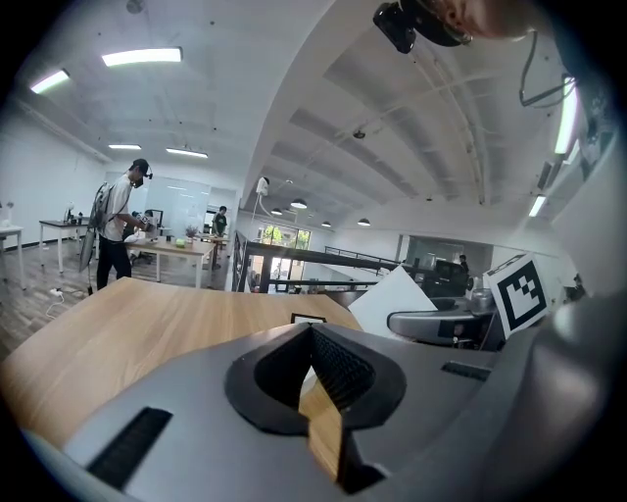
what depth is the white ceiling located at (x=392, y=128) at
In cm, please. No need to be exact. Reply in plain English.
The depth of the white ceiling located at (x=392, y=128) is 210 centimetres.
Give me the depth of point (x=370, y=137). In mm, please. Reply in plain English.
The range from the camera to point (x=370, y=137) is 2723 millimetres.
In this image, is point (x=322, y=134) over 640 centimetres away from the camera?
no
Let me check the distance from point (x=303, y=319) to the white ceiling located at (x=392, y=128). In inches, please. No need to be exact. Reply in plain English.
The Euclidean distance from point (x=303, y=319) to the white ceiling located at (x=392, y=128) measures 133 inches.
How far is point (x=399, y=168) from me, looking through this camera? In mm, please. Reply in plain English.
The camera is separated from point (x=399, y=168) by 3565 millimetres.
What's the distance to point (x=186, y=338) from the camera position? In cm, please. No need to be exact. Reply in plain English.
Point (x=186, y=338) appears at a camera distance of 31 centimetres.
